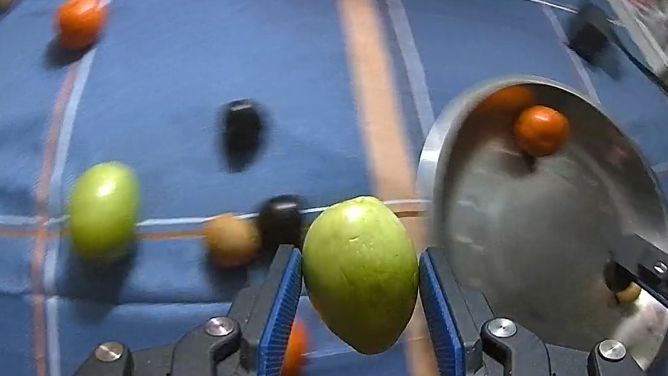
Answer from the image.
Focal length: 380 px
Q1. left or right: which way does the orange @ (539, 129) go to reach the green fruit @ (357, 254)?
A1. left

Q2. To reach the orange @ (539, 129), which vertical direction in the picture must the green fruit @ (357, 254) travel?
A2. up

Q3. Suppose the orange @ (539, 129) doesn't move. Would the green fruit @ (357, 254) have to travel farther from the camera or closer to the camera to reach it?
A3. farther

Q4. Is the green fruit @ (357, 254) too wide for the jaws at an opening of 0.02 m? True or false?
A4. true

